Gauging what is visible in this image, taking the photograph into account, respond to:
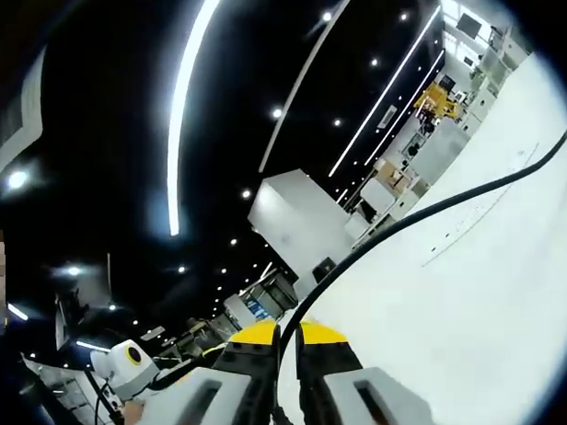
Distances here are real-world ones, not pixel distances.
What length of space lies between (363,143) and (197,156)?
14.195 feet

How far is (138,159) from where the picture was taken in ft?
5.648

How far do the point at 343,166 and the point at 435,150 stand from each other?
14.067 ft

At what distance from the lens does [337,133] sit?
13.921ft

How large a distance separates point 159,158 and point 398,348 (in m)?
2.556

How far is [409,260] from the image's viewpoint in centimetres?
34.1

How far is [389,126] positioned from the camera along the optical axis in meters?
4.701

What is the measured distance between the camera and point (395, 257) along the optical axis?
1.472 feet

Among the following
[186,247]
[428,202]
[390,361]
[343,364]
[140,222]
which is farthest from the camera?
[186,247]

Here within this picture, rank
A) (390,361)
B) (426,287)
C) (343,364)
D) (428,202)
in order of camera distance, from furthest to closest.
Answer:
(428,202) > (426,287) > (390,361) > (343,364)

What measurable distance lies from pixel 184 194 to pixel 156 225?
67.2 cm

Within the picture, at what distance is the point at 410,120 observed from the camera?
4.599 meters

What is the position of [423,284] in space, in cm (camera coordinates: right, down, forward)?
(20.1, 9.9, 21.0)

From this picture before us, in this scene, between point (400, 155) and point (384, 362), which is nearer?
point (384, 362)

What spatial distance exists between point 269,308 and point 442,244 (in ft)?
16.431

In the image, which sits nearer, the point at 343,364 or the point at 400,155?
the point at 343,364

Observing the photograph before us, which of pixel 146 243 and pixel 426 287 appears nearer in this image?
pixel 426 287

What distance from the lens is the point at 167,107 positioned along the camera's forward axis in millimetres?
1568

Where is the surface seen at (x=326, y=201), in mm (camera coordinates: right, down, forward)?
(781, -198, 3506)

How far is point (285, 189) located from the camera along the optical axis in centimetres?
327.2

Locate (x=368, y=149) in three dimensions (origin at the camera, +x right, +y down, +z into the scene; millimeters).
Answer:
(2367, -1812, 4905)

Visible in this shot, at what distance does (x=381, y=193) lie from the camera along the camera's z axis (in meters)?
2.116

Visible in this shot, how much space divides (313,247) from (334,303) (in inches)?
93.59
